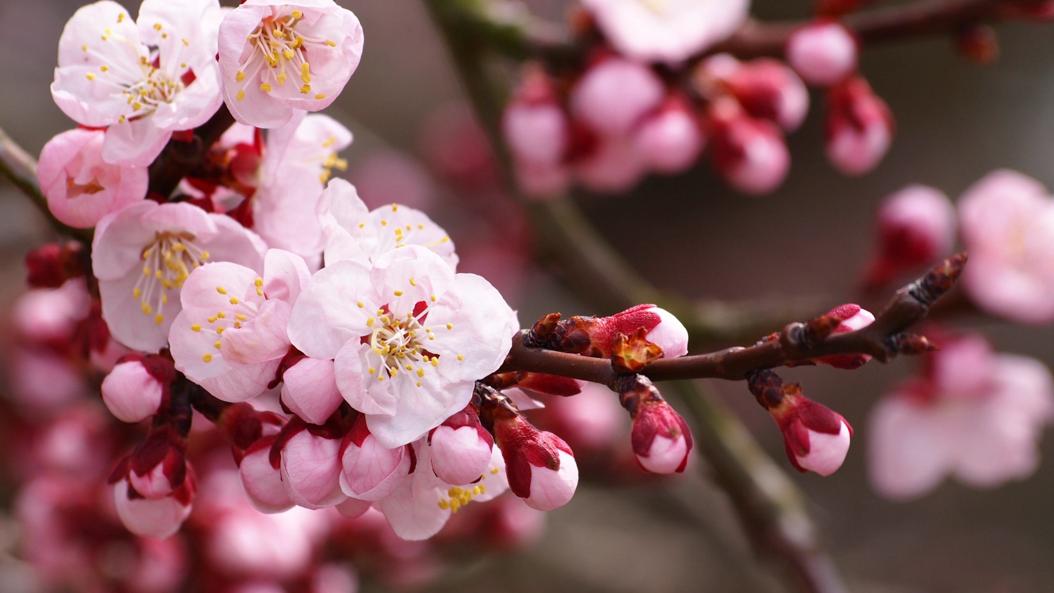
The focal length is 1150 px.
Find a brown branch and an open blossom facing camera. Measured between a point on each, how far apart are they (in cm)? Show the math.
Brown branch: pixel (774, 348), depth ≈ 12.7 cm
Open blossom facing camera: pixel (403, 338), depth ≈ 13.7 cm
Difference in the image plane ≈ 4.2 cm
Depth difference = 13.7 - 12.7 = 1.0 cm
Total distance = sqrt(difference in the image plane^2 + depth difference^2) = sqrt(4.2^2 + 1.0^2) = 4.3 cm
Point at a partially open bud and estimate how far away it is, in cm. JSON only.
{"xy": [803, 424], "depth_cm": 13.1}
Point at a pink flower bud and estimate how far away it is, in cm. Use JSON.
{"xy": [85, 178], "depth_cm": 14.2}
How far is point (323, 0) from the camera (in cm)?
13.6
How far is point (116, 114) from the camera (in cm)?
14.2
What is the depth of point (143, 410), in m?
0.140
